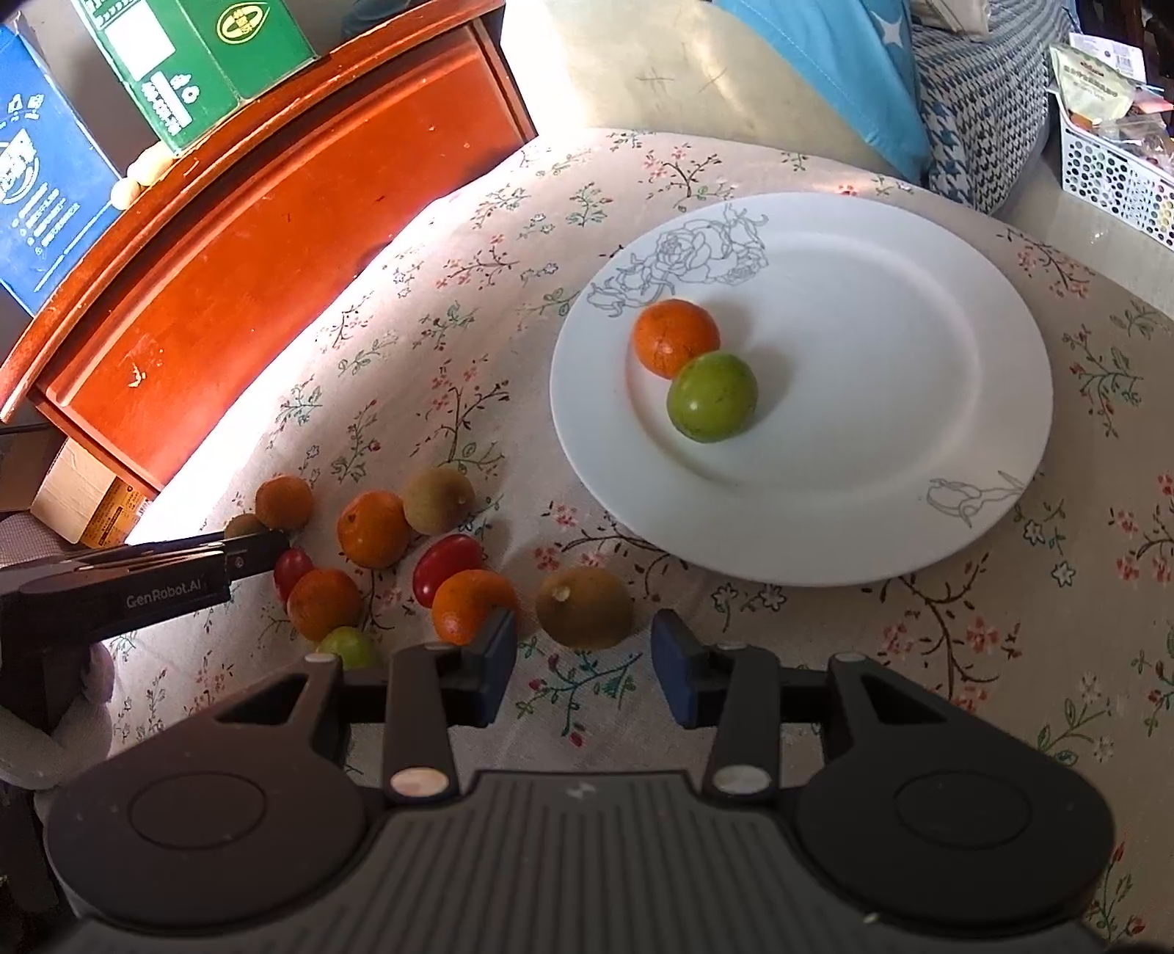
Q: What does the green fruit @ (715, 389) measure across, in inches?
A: The green fruit @ (715, 389): about 1.3 in.
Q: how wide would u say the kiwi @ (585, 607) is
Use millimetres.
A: Best guess: 30 mm.
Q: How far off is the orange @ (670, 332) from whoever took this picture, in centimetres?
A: Estimated at 19.6 cm.
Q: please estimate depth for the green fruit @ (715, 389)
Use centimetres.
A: Close to 17.6 cm.
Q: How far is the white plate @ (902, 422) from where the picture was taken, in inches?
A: Maybe 6.7 in.
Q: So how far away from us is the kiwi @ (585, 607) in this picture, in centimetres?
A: Looks like 15.7 cm.
